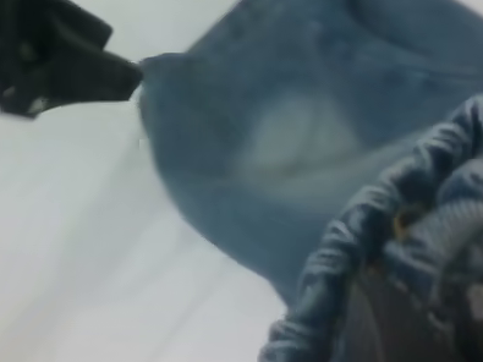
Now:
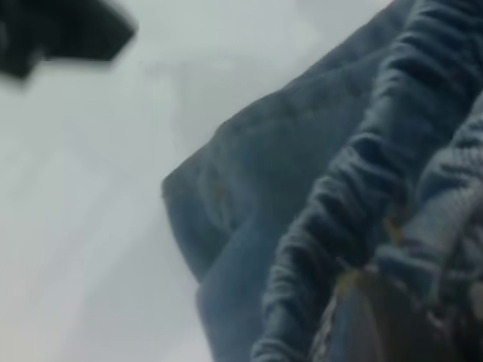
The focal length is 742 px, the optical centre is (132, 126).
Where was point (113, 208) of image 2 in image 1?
[120, 151]
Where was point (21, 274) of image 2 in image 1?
[57, 209]
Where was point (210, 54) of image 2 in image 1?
[185, 30]
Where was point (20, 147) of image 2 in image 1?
[50, 118]
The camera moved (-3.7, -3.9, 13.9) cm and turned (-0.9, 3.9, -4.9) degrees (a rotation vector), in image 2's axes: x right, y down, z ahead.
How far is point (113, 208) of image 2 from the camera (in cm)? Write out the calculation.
Match in image 1: (120, 151)
Lens distortion: small
Corrected for the turn = (120, 151) rotated by (0.9, -3.9, 4.9) degrees = (68, 136)
Shift in y = 136 - 208 = -72 px
Pixels from centre = 136 - 126 = 10 px
Depth = (focal length × move down - pixels from centre × move ahead) / shift = (742 × (-3.9) - 10 × 13.9) / (-72) = (-2893.8 - 139) / (-72) = -3032.8 / (-72) = 42.1 cm
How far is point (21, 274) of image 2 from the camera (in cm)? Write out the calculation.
Match in image 1: (57, 209)
Lens distortion: small
Corrected for the turn = (57, 209) rotated by (0.9, -3.9, 4.9) degrees = (-1, 189)
Shift in y = 189 - 274 = -85 px
Pixels from centre = 189 - 126 = 63 px
Depth = (focal length × move down - pixels from centre × move ahead) / shift = (742 × (-3.9) - 63 × 13.9) / (-85) = (-2893.8 - 875.7) / (-85) = -3769.5 / (-85) = 44.3 cm
